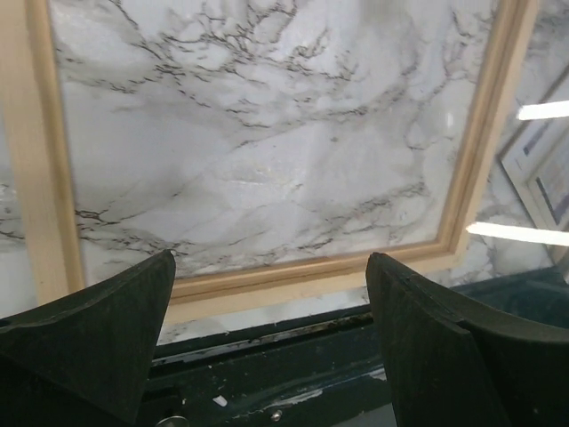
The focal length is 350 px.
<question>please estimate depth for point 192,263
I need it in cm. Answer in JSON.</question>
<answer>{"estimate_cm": 23.4}</answer>
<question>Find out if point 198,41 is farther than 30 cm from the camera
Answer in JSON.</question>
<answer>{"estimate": false}</answer>
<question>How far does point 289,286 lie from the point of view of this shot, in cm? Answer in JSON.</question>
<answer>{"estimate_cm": 26.6}</answer>
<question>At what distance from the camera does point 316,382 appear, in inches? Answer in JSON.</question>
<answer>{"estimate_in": 13.2}</answer>
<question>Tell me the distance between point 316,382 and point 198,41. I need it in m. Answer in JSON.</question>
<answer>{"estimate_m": 0.306}</answer>
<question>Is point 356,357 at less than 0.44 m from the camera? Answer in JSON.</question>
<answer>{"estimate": true}</answer>
